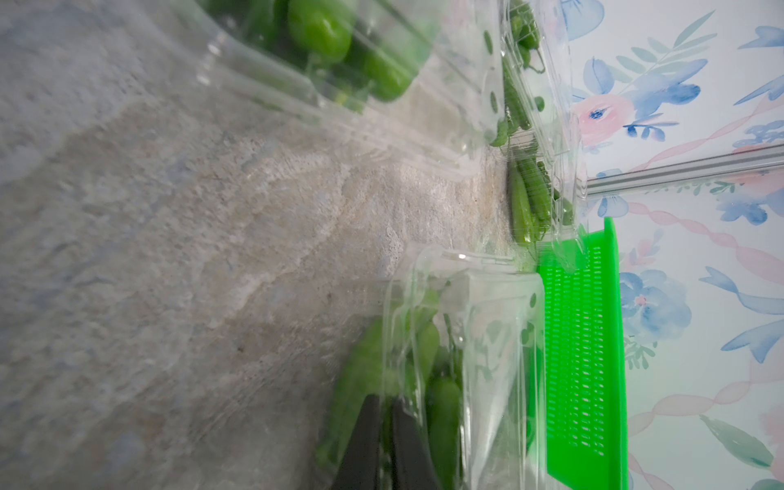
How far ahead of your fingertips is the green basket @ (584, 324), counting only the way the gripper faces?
216 millimetres
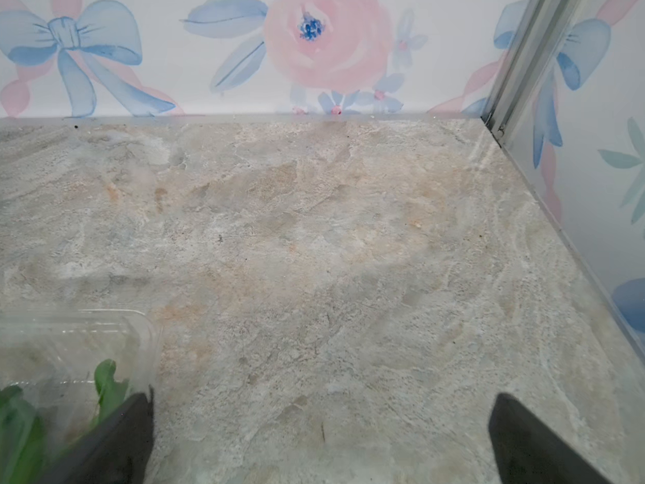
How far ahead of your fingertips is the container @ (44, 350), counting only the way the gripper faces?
104 millimetres
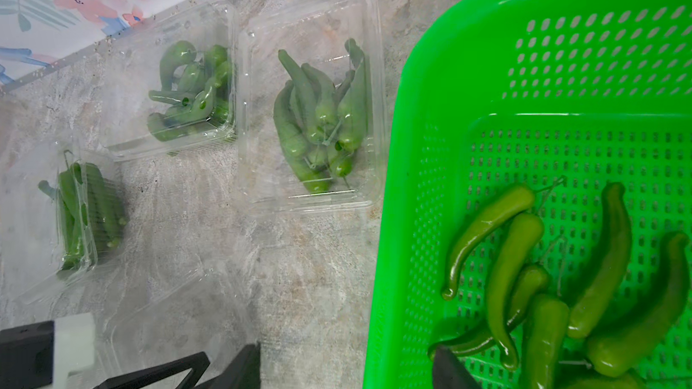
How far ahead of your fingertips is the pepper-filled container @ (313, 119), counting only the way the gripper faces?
195 millimetres
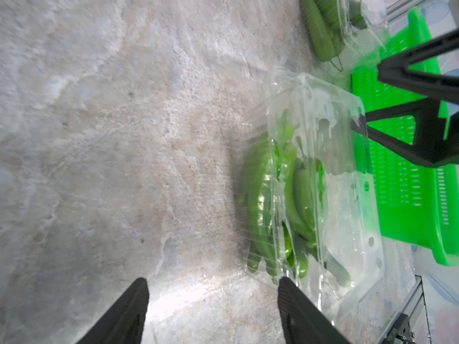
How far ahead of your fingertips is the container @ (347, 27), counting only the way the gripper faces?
255 millimetres
